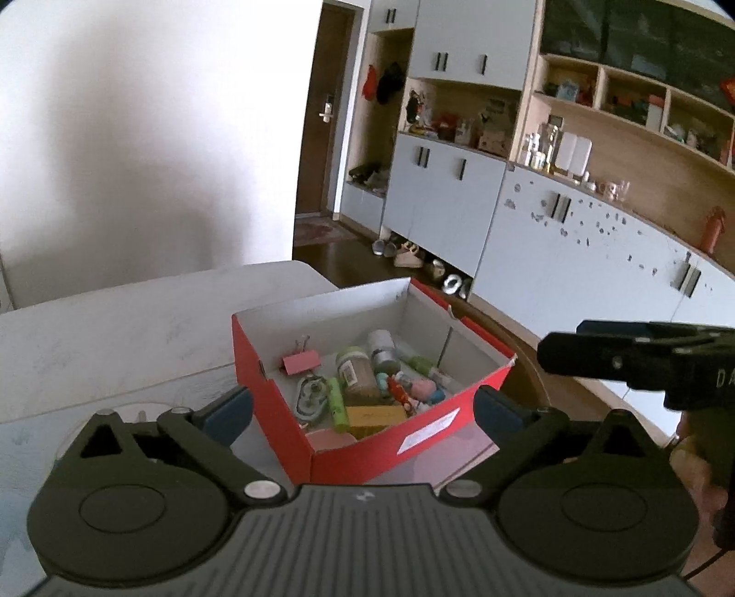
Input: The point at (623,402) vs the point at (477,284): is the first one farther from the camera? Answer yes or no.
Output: No
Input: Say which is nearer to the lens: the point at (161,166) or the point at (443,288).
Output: The point at (161,166)
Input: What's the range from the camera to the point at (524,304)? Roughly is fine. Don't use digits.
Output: One hundred eighty-seven centimetres
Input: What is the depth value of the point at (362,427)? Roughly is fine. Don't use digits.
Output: Thirty-five centimetres
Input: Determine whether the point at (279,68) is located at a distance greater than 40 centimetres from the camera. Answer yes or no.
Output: Yes
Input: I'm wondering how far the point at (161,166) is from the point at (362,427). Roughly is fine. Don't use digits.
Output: One hundred eight centimetres
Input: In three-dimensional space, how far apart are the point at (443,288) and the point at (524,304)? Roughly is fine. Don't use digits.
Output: Fifty-seven centimetres
